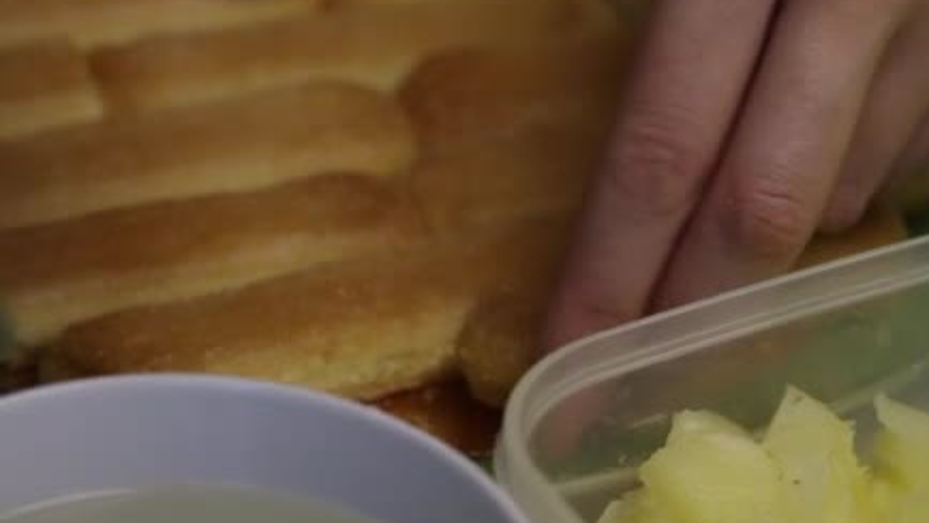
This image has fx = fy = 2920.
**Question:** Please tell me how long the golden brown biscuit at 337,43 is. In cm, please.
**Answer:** Approximately 10.0cm

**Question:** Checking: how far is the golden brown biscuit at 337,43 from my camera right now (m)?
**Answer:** Approximately 0.578m

